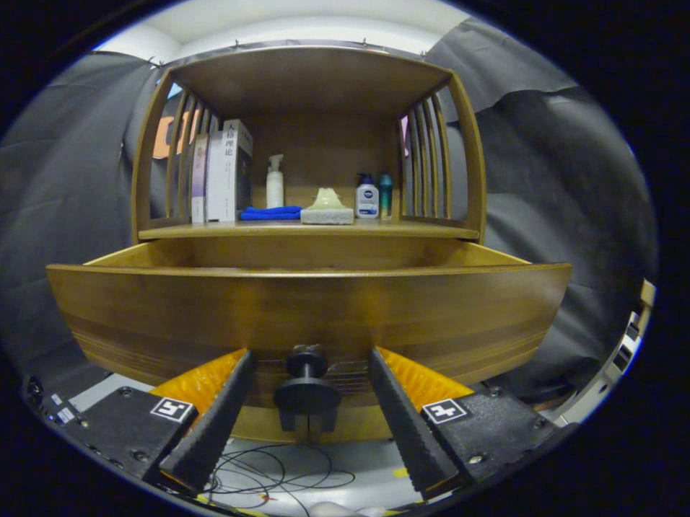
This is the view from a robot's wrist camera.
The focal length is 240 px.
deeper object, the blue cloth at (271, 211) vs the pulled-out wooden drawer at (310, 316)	the blue cloth
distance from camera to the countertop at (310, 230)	28.8 cm
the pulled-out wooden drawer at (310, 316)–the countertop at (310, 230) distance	17.5 cm
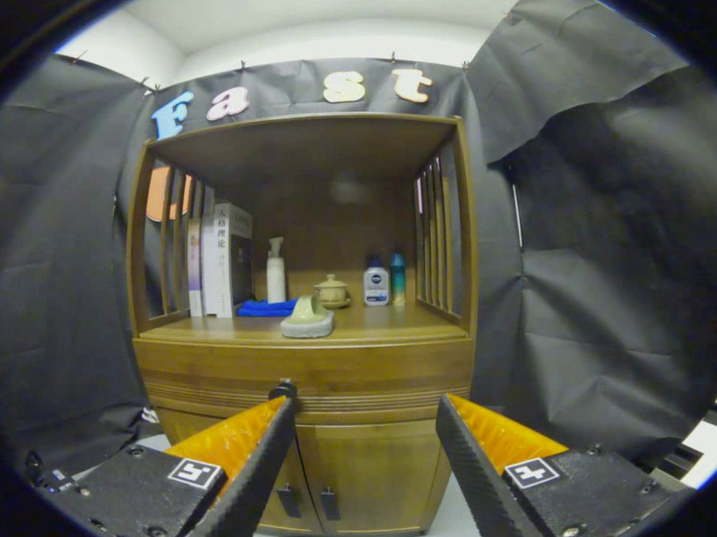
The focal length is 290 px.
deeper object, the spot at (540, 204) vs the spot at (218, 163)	the spot at (540, 204)
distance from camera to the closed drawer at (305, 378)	37.1 cm
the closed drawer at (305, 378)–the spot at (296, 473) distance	22.5 cm
